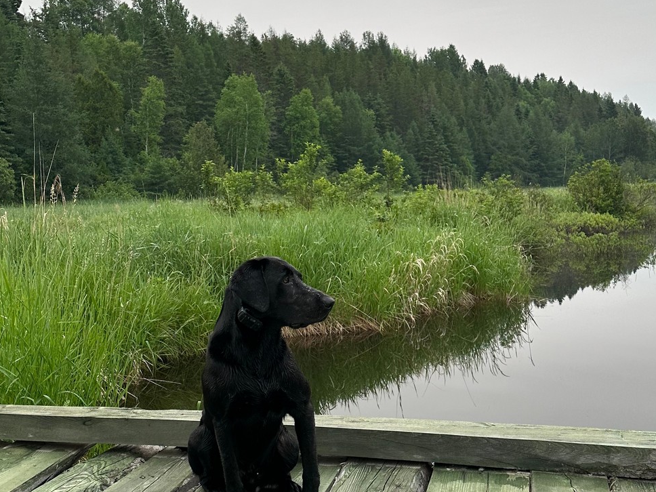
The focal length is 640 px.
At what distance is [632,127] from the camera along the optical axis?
79.5m

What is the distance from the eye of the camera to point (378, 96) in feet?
254

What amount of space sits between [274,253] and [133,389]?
2.85m

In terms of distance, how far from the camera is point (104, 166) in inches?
1917

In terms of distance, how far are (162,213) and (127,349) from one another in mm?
5208

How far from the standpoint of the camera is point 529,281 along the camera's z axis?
1204 centimetres

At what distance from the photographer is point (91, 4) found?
7927 centimetres

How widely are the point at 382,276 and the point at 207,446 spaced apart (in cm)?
693

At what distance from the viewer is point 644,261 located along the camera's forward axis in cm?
1727

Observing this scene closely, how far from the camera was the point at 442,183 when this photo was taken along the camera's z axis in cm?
1689

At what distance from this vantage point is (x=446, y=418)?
6.16 m

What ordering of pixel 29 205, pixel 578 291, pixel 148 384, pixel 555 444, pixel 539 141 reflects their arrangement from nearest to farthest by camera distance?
pixel 555 444 → pixel 148 384 → pixel 29 205 → pixel 578 291 → pixel 539 141

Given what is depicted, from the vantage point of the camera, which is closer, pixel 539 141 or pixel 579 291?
pixel 579 291

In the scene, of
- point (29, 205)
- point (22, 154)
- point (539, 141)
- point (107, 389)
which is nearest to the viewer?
point (107, 389)

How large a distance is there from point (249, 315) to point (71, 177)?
138 feet

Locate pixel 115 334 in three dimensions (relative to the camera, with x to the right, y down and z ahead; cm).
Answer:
(-196, 82, 585)

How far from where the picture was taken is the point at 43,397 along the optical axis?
385cm

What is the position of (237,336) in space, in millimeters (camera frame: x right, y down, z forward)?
(-267, 268, 1872)

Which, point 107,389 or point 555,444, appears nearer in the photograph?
point 555,444

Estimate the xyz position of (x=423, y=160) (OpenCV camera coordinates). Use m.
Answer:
(10.18, -8.98, 68.62)

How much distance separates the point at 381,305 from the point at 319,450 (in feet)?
20.5

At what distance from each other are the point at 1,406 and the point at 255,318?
173cm

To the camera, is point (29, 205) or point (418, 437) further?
point (29, 205)
